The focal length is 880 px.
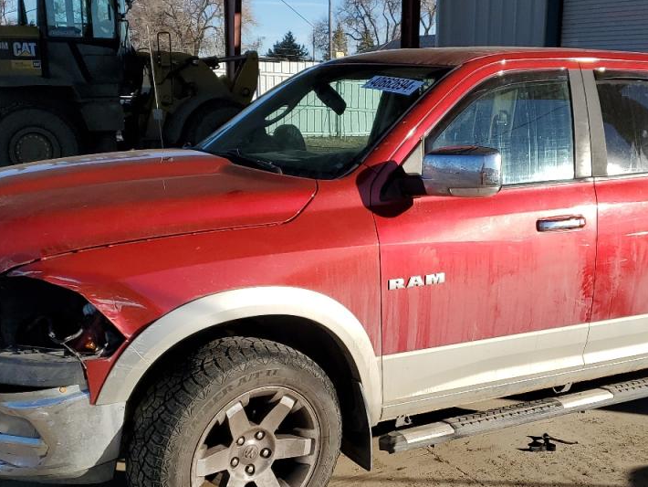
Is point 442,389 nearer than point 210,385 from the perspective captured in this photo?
No

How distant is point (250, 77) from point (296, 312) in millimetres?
14970

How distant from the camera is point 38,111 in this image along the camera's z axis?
13.7 meters

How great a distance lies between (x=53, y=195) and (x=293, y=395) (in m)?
1.21

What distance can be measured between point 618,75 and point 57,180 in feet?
8.95

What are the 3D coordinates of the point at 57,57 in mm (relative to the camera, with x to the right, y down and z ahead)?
(-4184, -2910, 14701)

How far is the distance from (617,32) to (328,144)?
31.2 ft

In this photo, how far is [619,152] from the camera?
4.34 metres

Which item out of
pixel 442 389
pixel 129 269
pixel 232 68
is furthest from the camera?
pixel 232 68

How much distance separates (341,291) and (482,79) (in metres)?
1.22

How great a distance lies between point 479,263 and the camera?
381cm

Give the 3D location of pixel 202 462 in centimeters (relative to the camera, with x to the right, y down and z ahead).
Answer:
(-47, 84, 337)

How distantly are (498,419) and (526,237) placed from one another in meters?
0.86

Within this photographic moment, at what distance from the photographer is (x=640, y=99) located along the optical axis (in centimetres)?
450

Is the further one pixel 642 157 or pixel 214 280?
pixel 642 157

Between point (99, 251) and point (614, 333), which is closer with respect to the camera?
point (99, 251)

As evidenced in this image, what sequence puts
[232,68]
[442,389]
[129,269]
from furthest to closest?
[232,68], [442,389], [129,269]

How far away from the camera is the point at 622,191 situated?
13.9 ft

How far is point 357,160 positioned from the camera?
382 cm

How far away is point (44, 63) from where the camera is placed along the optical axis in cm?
1447

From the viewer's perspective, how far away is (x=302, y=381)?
349cm

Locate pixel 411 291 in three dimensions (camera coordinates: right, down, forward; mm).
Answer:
(366, 203, 3685)

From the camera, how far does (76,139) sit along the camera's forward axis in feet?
46.2
